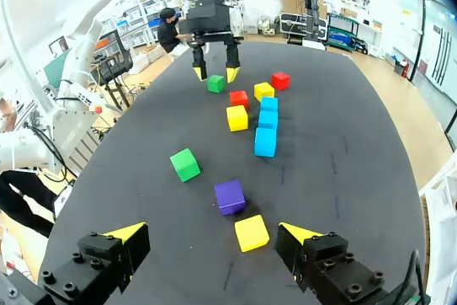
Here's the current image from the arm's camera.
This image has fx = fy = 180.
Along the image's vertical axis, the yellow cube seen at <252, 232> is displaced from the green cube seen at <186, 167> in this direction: down.
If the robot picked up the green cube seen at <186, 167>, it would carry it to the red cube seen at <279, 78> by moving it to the right in the frame.
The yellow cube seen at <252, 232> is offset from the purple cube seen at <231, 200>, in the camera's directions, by 2.0 cm right, 2.9 cm down and 2.6 cm back.
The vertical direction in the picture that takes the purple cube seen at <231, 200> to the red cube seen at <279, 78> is up.
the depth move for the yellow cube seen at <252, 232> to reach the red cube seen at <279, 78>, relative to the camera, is farther
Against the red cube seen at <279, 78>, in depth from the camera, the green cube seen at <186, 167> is closer.
